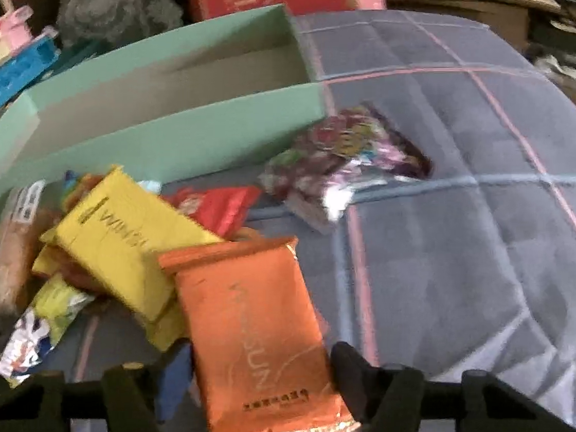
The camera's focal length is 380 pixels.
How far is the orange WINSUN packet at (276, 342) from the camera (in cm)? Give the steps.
True span: about 4.6 cm
Endpoints: (196, 365), (320, 331)
Span in the image = sqrt((320 - 196)^2 + (365 - 331)^2) = 129 px
Distance from the camera = focal length * true span / span in the image = 380 * 4.6 / 129 = 13.6 cm
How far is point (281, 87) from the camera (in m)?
0.349
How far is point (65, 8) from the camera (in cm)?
94.7
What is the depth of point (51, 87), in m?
0.431
